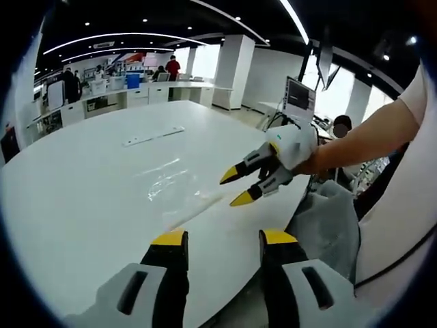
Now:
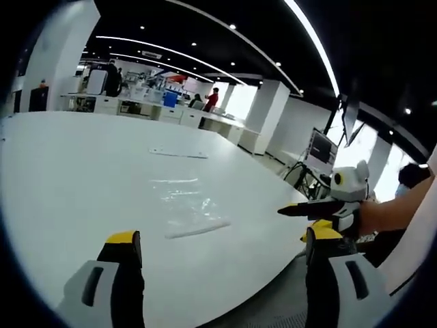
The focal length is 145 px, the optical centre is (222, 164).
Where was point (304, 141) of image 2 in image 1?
[280, 90]
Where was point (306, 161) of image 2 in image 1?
[286, 110]
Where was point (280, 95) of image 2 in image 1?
[245, 48]
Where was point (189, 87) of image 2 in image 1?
[149, 62]
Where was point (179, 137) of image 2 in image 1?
[150, 118]
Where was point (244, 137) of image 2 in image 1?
[216, 95]
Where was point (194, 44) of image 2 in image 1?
[145, 20]
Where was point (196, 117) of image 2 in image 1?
[163, 90]
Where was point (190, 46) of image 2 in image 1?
[141, 23]
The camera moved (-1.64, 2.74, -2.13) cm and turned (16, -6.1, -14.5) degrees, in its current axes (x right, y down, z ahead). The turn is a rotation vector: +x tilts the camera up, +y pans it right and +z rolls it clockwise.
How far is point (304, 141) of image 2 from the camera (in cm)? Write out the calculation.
Same point in image 1: (280, 90)
Lens distortion: too large to triangulate
Depth by eye ≈ 403.1 cm
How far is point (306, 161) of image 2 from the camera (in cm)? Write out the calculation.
Same point in image 1: (286, 110)
Lens distortion: too large to triangulate
Depth by eye ≈ 79.1 cm
